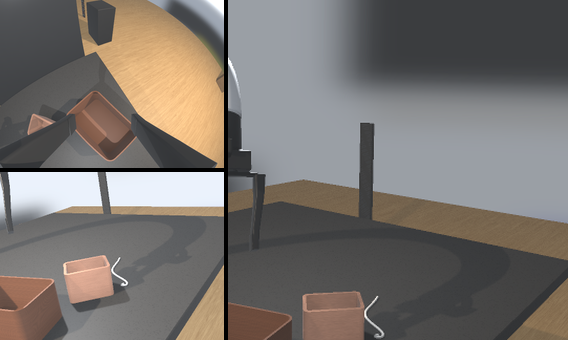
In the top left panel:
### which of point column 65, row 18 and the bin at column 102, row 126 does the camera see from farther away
It would be point column 65, row 18.

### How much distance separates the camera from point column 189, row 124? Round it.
Roughly 113 cm.

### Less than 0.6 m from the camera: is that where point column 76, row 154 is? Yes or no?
Yes.

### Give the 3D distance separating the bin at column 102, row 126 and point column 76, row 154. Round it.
It comes to 14 cm.

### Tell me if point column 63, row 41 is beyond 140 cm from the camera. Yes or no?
No.

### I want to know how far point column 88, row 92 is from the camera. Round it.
36 cm or so.

